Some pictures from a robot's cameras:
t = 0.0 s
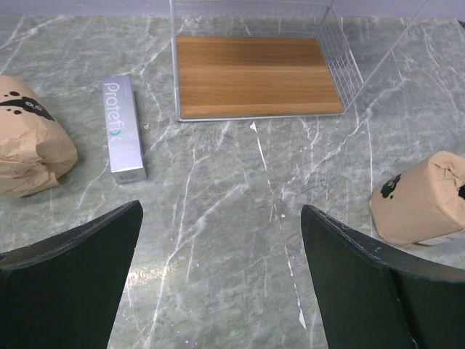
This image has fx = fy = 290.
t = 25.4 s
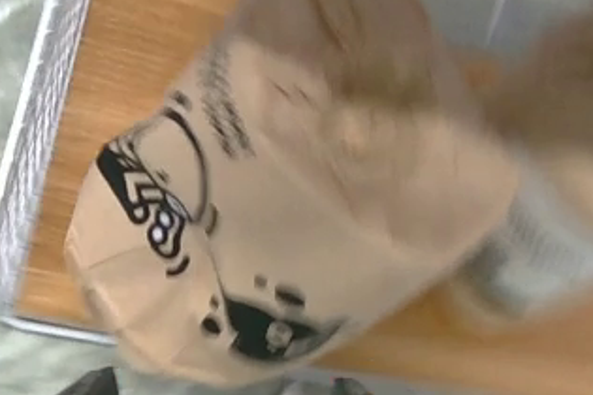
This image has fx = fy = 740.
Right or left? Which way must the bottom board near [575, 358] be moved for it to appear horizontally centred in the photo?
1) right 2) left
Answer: 2)
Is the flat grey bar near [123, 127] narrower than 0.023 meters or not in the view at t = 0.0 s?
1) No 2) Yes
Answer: 1)
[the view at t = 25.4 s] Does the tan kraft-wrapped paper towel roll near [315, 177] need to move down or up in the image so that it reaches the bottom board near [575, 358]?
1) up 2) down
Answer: 2)
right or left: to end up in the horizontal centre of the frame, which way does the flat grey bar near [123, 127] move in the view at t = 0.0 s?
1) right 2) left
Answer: 1)
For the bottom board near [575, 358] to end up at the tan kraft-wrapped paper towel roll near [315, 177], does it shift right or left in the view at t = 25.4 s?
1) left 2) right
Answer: 1)
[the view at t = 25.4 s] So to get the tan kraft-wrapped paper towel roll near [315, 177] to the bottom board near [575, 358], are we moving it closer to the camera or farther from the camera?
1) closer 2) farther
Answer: 2)
